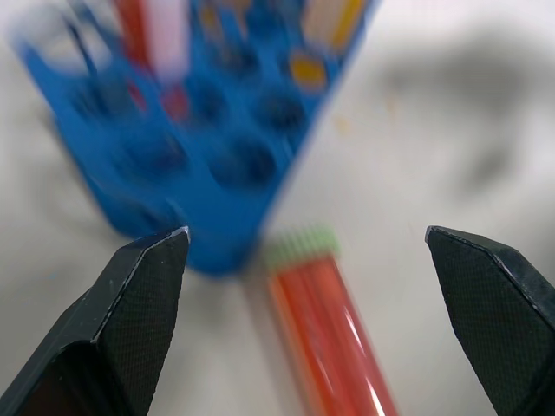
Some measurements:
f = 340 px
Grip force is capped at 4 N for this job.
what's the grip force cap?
4 N

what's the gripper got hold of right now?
Nothing, the jaws are open and empty.

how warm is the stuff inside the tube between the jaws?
Can't tell its temperature from a photo.

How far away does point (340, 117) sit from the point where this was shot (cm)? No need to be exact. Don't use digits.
twenty-four centimetres

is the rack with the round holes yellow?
No, the rack is blue.

